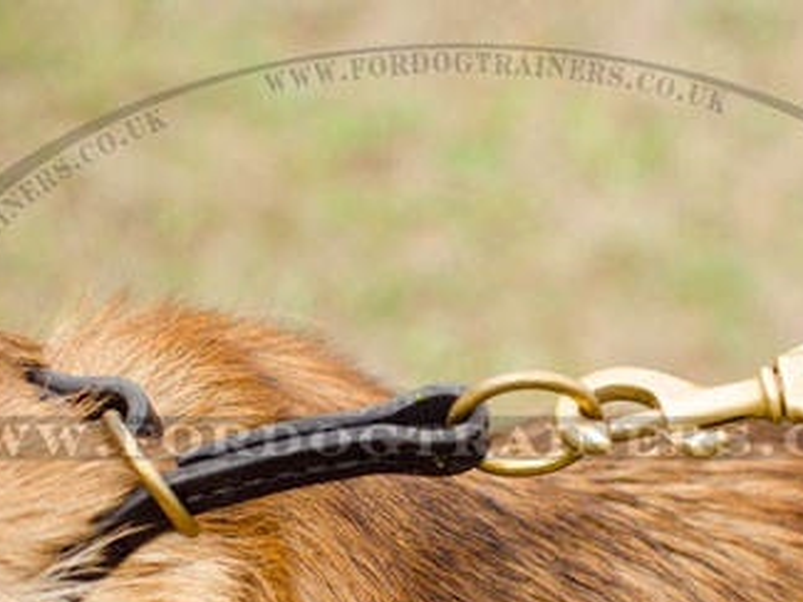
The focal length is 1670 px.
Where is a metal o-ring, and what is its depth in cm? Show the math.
Position in the image: (519, 385)
Opposite edges: (444, 422), (601, 412)
Span in pixels = √((601 − 444)² + (422 − 412)²) = 157 px
Real span ≈ 3.9 cm
Depth = focal length × real span / span in pixels = 1670 × 3.9 / 157 = 41.5 cm
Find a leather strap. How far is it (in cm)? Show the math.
Position in the image: (291, 457)
Opposite edges: (68, 551), (484, 417)
Span in pixels = √((484 − 68)² + (551 − 417)²) = 437 px
Real span ≈ 10.9 cm
Depth = focal length × real span / span in pixels = 1670 × 10.9 / 437 = 41.7 cm
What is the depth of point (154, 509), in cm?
42.0
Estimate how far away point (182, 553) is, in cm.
42.8
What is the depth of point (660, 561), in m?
0.480
